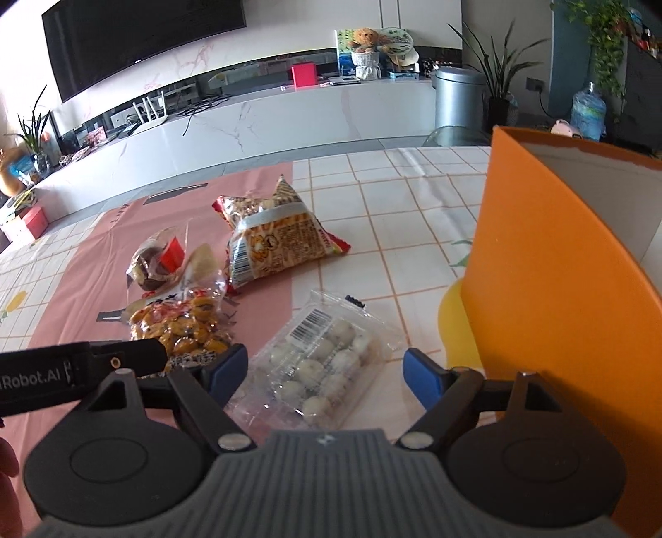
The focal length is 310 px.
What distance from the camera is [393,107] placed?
1370 millimetres

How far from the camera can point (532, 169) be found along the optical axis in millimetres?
96

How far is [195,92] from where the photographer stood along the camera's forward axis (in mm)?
1398

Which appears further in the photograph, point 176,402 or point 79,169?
point 79,169

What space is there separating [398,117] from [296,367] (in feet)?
5.14

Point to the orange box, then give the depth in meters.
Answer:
[550,265], 0.092 meters

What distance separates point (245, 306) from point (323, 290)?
0.185 ft

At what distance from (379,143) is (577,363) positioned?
5.066 ft

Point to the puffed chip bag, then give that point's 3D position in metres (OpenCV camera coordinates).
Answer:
[277,244], at (-0.034, -0.023, 0.211)

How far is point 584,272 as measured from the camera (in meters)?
0.07

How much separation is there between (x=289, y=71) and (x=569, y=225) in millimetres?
1790

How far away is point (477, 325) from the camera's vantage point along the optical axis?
0.17m

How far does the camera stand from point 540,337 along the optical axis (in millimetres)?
101

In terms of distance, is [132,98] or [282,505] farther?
[132,98]

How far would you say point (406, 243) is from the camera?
0.24 metres

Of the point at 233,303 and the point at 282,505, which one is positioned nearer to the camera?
the point at 282,505

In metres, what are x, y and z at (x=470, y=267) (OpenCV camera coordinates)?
(0.089, -0.007, 0.178)

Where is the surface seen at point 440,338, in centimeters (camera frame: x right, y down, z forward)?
(6.9, 3.7, 17.8)

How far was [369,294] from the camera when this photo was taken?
0.21 metres
